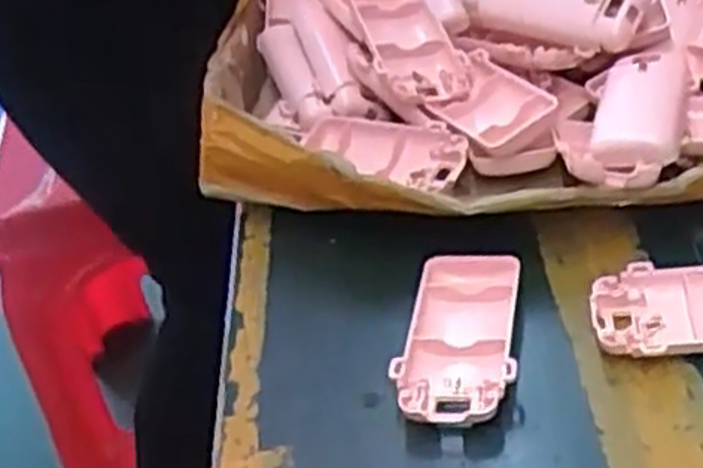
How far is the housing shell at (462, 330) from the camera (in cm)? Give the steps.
Edge pixels: (453, 255), (453, 427)
Actual size ≈ 7.5 cm
Apparent size = 427 − 255 = 172 px
Focal length ≈ 1020 px
Depth = focal length × actual size ÷ apparent size = 1020 × 7.5 ÷ 172 = 44.5 cm
